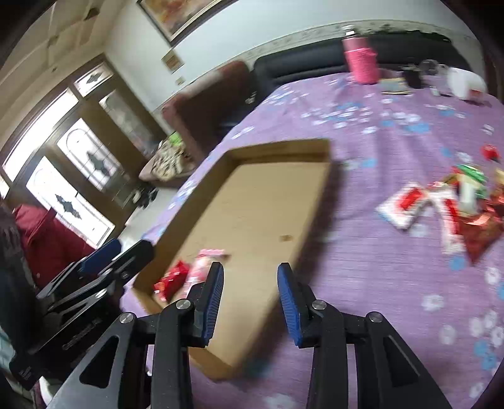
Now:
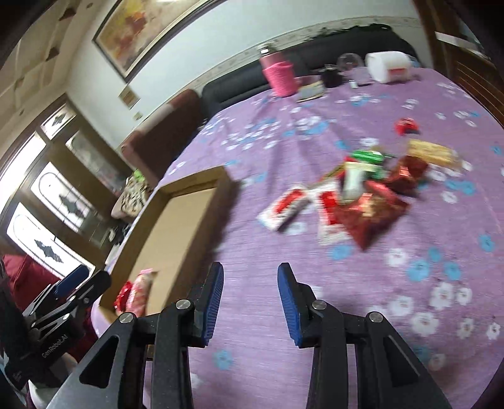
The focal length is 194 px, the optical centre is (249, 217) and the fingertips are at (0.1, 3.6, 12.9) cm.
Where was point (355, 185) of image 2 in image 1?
[470, 200]
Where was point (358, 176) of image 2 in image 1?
[471, 191]
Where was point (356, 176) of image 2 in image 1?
[469, 190]
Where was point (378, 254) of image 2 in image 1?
[481, 270]
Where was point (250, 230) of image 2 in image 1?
[368, 222]
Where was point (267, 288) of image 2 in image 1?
[394, 294]
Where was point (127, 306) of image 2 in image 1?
[181, 293]
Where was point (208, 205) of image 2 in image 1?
[323, 182]
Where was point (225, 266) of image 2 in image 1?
[339, 262]
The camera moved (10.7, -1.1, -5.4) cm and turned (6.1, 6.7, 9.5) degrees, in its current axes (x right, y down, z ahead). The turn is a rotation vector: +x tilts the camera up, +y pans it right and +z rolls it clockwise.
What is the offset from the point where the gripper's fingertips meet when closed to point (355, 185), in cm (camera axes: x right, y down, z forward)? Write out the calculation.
Match in image 1: (470, 200)
Lens distortion: too large to triangulate
Depth by eye ≈ 18.6 cm
Right of the camera ≈ 11.6 cm
Down from the camera ≈ -3.4 cm
Offset = (right, down, depth) - fingertips = (11.6, -3.4, 18.6) - (0.1, 3.6, 12.9) = (11.5, -7.0, 5.7) cm
Would closing now pinch that exact spot? no
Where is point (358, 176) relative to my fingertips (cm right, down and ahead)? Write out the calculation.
Match in image 1: (471, 191)
Lens distortion: too large to triangulate
Depth by eye ≈ 18.6 cm
Right of the camera ≈ 12.0 cm
Down from the camera ≈ -4.5 cm
Offset = (right, down, depth) - fingertips = (12.0, -4.5, 18.6) - (0.1, 3.6, 12.9) = (11.9, -8.1, 5.7) cm
Would closing now pinch that exact spot? no
